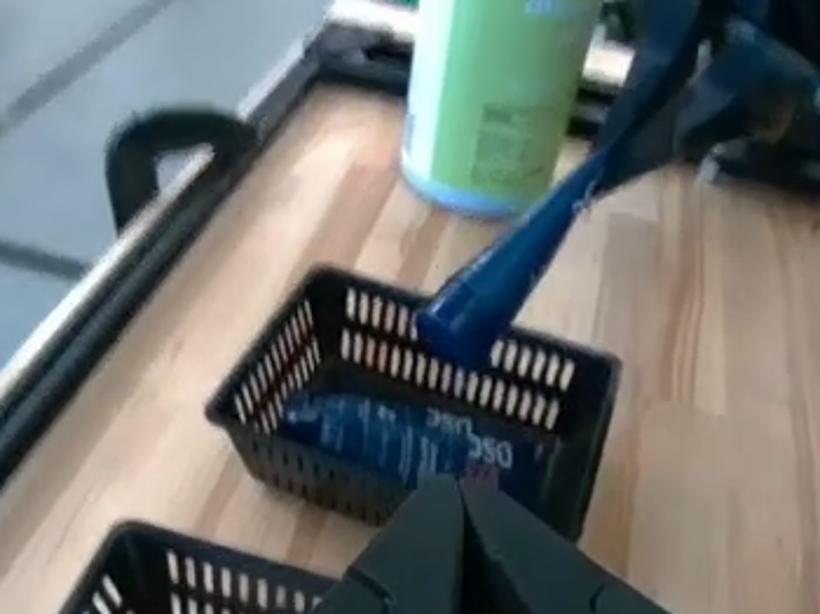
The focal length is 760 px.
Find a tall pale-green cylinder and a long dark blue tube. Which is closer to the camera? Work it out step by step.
Tall pale-green cylinder: pixel (507, 12), depth ~ 41.1 cm
Long dark blue tube: pixel (476, 305), depth ~ 26.5 cm
Comparison: 26.5 < 41.1
Closer to the camera: long dark blue tube
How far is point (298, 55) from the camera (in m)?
0.613
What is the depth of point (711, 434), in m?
0.391
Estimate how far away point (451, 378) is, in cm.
38.2
